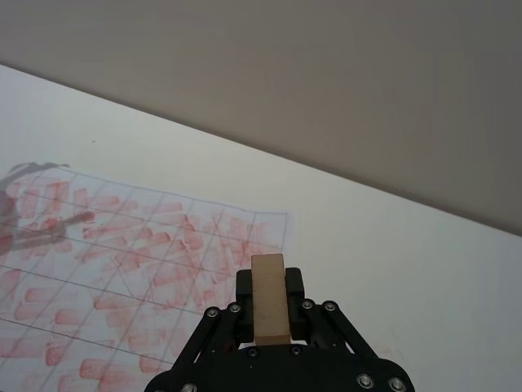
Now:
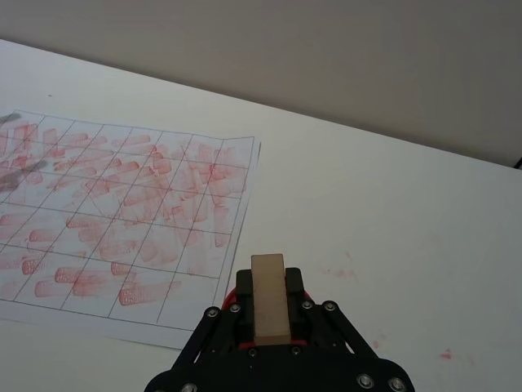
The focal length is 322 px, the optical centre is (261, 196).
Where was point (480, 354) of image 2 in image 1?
out of view
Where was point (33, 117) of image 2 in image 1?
[64, 174]
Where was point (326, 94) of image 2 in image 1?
[364, 171]
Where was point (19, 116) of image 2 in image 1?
[52, 172]
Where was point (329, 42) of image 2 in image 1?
[373, 126]
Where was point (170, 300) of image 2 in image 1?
out of view
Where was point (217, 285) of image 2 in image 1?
hidden
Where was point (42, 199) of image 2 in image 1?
[69, 272]
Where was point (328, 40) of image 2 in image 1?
[372, 124]
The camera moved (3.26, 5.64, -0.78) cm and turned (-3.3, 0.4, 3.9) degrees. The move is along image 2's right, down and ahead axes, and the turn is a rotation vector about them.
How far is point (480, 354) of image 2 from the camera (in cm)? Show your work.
Match in image 1: out of view, so can't triangulate
Estimated depth ~ 20.8 cm
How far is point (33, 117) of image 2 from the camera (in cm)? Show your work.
Match in image 1: (64, 174)
Lens distortion: small
With the camera's turn undone = (64, 174) rotated by (3.3, -0.4, -3.9) degrees = (58, 169)
Disparity in y = 169 - 117 = 52 px
Pixels from centre = 169 - 196 = -27 px
Depth = (focal length * move down - pixels from centre * move ahead) / disparity = (322 * 5.64 - (-27) * (-0.78)) / 52 = (1816.08 - 21.06) / 52 = 1795.02 / 52 = 34.5 cm
